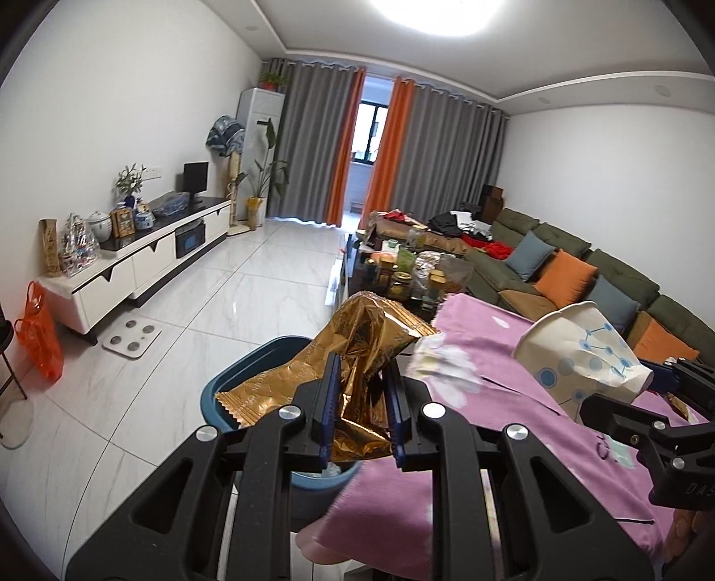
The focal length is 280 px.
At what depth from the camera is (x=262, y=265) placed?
6.848 feet

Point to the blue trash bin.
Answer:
(250, 371)

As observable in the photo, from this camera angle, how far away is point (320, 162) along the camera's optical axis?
3.097 metres

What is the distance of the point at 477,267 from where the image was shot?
201.1cm

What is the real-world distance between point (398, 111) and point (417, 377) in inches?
135.55

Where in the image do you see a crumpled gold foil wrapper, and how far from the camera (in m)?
(358, 358), 0.117 m

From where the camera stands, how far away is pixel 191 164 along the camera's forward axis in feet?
5.995

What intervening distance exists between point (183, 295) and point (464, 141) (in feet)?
11.435

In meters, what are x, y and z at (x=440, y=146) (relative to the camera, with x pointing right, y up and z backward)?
(1.053, 1.805, -3.021)

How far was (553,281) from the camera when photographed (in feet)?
5.234

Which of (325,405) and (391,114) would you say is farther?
(391,114)

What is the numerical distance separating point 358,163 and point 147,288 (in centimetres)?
287.5

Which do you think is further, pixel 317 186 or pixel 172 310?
pixel 317 186

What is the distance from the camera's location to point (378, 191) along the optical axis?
10.781 ft

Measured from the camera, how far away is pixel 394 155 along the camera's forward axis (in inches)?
121.35

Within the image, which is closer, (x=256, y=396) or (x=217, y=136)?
(x=256, y=396)

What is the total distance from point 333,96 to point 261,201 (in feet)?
5.177

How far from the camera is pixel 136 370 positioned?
88.3cm

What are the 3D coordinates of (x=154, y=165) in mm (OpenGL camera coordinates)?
(-1449, 891, -1411)
